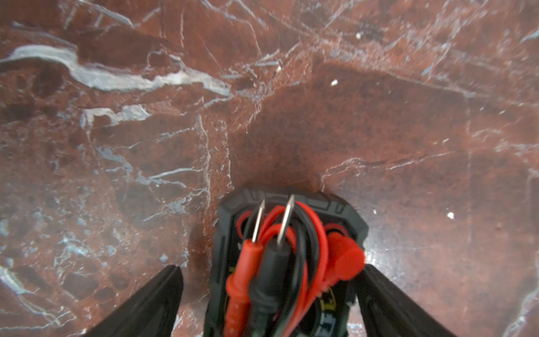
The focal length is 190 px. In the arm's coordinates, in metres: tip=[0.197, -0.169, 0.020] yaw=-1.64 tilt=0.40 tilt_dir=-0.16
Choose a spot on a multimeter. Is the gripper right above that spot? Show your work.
Multimeter: at (280, 257)
Spot straight below the gripper: (267, 259)
Gap right in the image: about 0.003 m
Gap up in the image: about 0.028 m
Image right, in the arm's axes = (cos(yaw), sin(yaw)) = (cos(-1.64), sin(-1.64)) = (-0.069, -0.998)
Image up, in the arm's axes = (-sin(yaw), cos(yaw)) = (0.998, -0.069)
Move = gap right * image right + gap up * image up = 0.003 * (-0.069, -0.998) + 0.028 * (0.998, -0.069) = (0.028, -0.005) m
New position = tip + move = (0.197, -0.169) + (0.028, -0.005) = (0.225, -0.174) m
Length of the move = sqrt(0.028^2 + (-0.005)^2) = 0.028 m
Lined up (within 0.02 m)? 0.028 >= 0.02, so no
